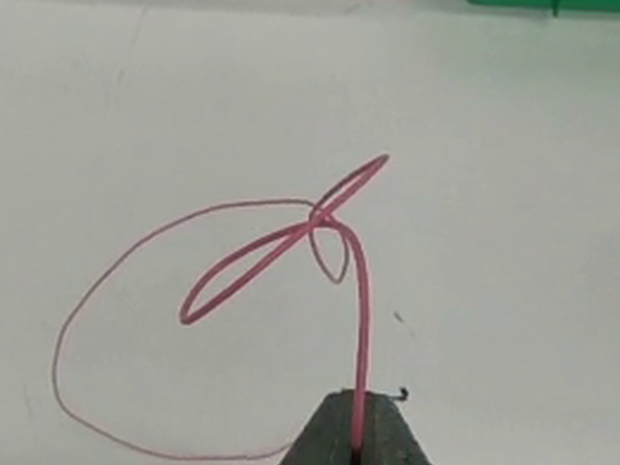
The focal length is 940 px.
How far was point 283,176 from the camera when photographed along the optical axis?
0.50 meters

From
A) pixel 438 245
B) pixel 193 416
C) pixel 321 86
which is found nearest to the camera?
pixel 193 416

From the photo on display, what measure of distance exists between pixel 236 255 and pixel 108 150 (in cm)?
9.2

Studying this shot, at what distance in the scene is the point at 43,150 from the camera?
503mm

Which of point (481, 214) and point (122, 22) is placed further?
point (122, 22)

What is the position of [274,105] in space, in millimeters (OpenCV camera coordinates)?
(-22, -67, 512)

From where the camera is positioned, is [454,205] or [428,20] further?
[428,20]

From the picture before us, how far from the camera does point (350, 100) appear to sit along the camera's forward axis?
51.4 cm

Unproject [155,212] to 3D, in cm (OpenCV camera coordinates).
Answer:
(-8.2, -0.9, 49.0)

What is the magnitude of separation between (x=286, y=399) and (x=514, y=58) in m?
0.23

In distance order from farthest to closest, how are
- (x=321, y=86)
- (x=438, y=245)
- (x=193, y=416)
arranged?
(x=321, y=86) > (x=438, y=245) > (x=193, y=416)

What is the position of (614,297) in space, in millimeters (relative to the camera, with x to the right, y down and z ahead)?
(154, 34, 473)

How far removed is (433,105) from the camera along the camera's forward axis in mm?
512

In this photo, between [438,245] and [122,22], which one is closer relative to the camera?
[438,245]

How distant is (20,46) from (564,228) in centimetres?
31.0

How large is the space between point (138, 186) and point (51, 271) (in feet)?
0.21

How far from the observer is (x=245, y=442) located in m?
0.45

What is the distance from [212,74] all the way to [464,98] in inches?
5.43

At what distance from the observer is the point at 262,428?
0.45 m

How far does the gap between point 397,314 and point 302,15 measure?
181mm

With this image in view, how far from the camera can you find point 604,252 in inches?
18.98

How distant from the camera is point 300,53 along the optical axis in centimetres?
52.4

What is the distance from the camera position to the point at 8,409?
1.487 ft
